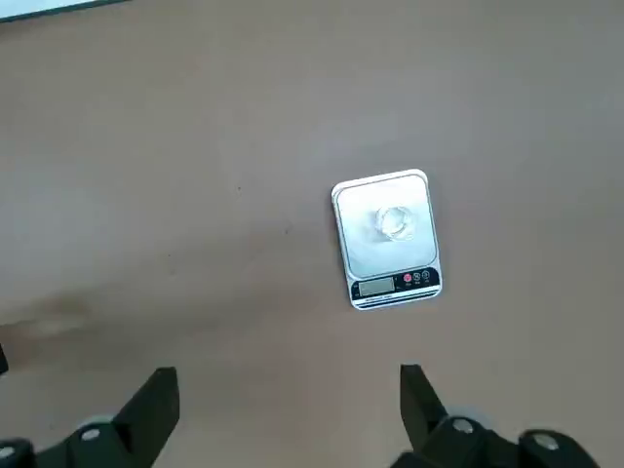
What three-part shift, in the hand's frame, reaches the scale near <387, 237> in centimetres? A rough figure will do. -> right by 12 / up by 0 / forward by 42
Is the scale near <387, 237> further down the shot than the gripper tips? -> no
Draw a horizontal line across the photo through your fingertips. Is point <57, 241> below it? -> no
